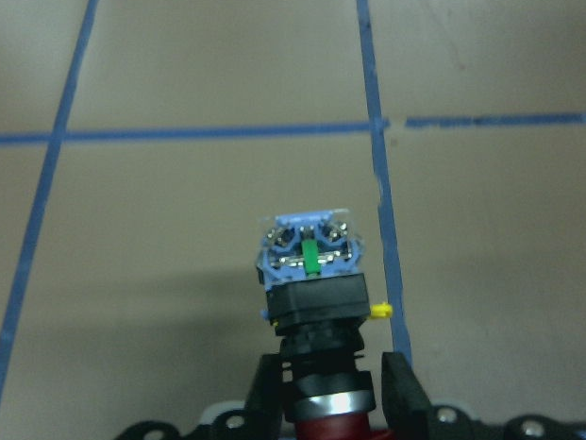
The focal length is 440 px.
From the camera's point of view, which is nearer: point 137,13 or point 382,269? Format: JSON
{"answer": "point 382,269"}
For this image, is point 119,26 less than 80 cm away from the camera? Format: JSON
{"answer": true}
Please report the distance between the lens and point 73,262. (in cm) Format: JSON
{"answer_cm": 28.7}
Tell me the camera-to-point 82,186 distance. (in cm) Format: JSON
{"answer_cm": 31.2}
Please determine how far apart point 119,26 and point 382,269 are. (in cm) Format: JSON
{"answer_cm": 30.6}
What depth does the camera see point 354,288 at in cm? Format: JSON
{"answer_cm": 14.2}
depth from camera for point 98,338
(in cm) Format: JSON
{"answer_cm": 26.4}
